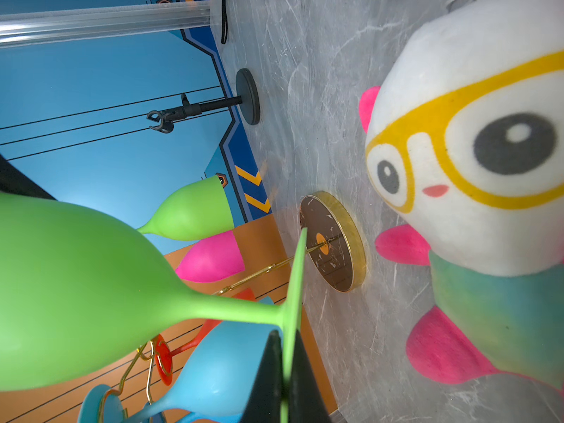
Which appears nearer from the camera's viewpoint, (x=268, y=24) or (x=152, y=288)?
(x=152, y=288)

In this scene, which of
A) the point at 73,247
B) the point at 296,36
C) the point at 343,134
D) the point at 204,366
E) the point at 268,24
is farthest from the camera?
the point at 268,24

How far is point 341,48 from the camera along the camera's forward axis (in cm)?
23.9

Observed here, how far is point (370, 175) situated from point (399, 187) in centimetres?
3.6

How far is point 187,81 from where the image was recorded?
69.4 cm

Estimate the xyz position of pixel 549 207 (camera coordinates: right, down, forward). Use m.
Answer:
(0.096, -0.002, 0.084)

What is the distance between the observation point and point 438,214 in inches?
4.45

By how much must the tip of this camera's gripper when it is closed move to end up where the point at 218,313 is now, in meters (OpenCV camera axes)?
(-0.030, -0.004, 0.018)

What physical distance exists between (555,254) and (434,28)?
101mm

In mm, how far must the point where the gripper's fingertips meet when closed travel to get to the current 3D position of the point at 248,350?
133

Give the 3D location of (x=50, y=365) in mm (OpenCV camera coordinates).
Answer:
(-90, 56, 95)

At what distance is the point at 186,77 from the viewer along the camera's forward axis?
695mm

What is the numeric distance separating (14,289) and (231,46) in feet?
2.021

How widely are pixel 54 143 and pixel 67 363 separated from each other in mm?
721

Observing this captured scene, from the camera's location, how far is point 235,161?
2.340 ft

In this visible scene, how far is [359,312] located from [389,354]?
2.58 inches

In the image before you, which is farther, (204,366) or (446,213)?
(204,366)

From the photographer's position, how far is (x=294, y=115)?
0.376 metres

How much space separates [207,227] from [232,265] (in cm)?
10.4

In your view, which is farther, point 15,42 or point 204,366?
point 15,42

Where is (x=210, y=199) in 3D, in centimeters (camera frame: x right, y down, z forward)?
(-9.9, -1.6, 33.0)

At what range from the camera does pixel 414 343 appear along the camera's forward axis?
15.7 cm

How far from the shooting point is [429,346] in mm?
151

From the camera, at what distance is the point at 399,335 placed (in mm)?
304

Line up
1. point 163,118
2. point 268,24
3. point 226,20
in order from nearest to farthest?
point 268,24 → point 163,118 → point 226,20

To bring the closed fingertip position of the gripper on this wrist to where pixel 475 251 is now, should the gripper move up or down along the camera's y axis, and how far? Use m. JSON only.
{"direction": "up", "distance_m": 0.032}

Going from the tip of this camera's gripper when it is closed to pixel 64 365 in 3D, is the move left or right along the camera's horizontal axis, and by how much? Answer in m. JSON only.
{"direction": "left", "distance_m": 0.088}
